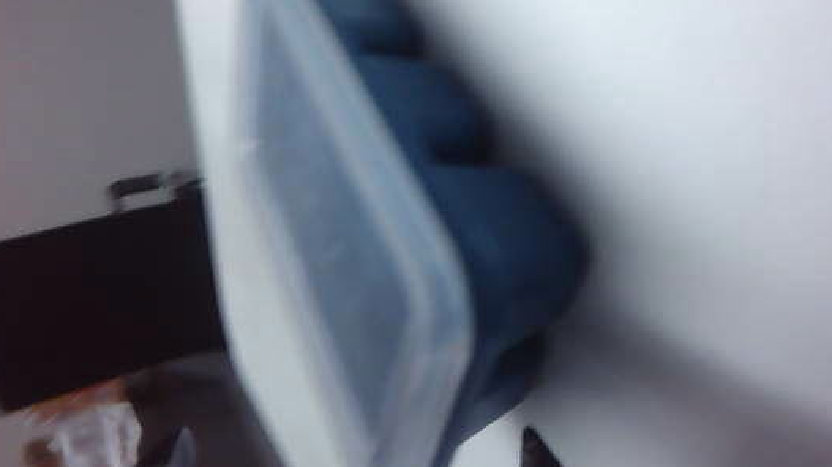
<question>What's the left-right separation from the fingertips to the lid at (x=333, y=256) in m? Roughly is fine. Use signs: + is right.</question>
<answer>-0.01</answer>
